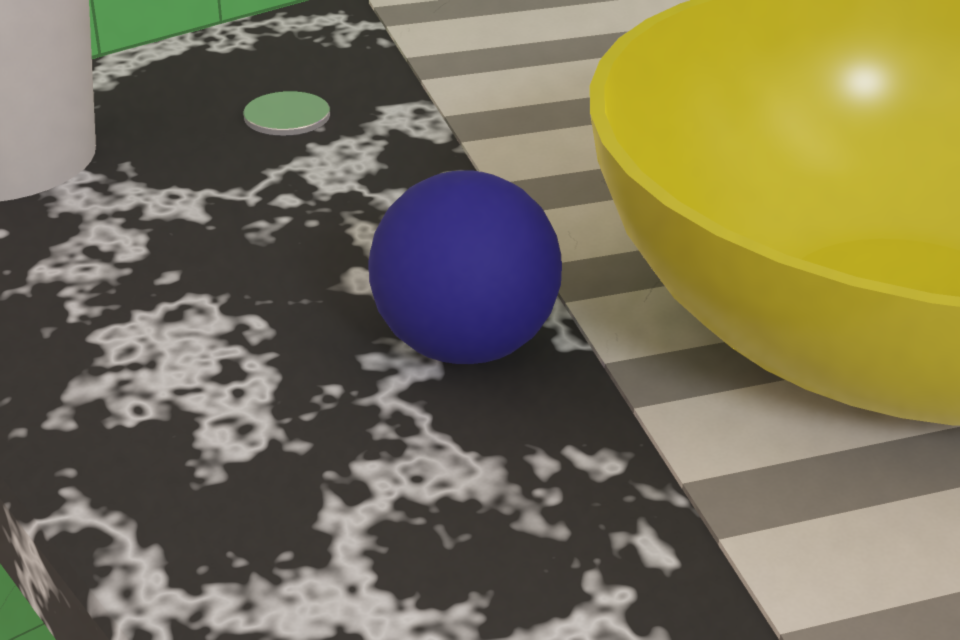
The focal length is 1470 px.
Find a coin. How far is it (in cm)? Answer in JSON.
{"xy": [286, 113], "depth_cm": 40.1}
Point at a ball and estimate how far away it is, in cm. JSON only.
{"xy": [465, 267], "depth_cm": 28.4}
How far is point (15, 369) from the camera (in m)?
0.307
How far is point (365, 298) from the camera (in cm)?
33.0
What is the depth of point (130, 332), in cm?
31.8
